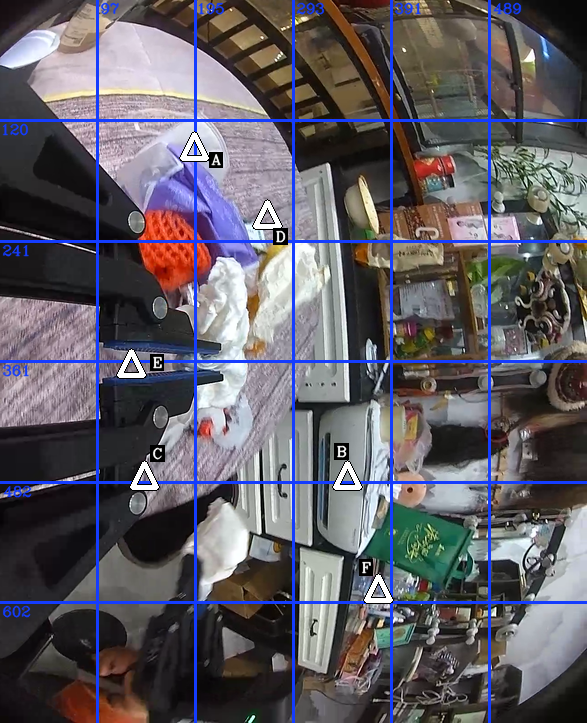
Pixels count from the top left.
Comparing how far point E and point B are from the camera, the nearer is point E.
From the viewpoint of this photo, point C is two hundred twenty-six millimetres away.
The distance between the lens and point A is one hundred eighty-two millimetres.
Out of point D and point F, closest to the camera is point D.
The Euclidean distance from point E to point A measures two hundred seven millimetres.
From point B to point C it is five hundred thirty-two millimetres.
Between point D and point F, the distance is one thousand sixty-six millimetres.
